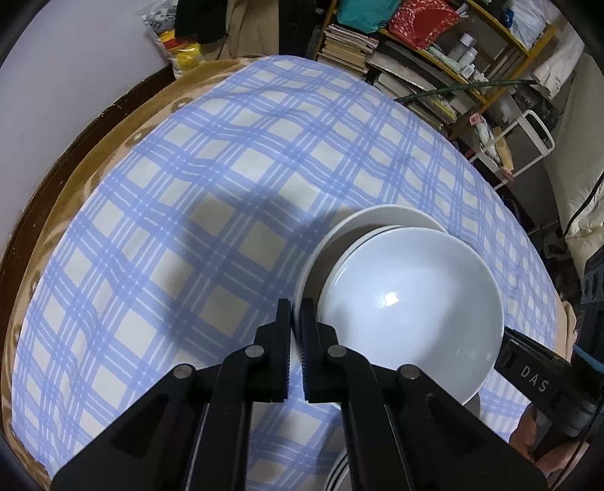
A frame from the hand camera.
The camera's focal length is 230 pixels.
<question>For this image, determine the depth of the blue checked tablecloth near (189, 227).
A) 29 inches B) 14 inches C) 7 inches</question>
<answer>C</answer>
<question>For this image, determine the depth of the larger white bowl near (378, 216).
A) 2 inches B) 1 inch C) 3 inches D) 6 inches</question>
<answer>D</answer>
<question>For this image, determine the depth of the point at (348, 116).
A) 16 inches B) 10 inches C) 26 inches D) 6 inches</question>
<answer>B</answer>
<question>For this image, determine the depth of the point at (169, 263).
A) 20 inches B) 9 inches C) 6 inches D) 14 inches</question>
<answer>C</answer>
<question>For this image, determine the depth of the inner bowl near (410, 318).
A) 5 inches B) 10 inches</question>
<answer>A</answer>
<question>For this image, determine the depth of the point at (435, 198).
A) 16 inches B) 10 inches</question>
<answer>B</answer>
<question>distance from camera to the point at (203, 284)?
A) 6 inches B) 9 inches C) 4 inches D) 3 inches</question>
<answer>A</answer>
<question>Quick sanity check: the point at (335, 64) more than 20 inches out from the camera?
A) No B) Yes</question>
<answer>B</answer>
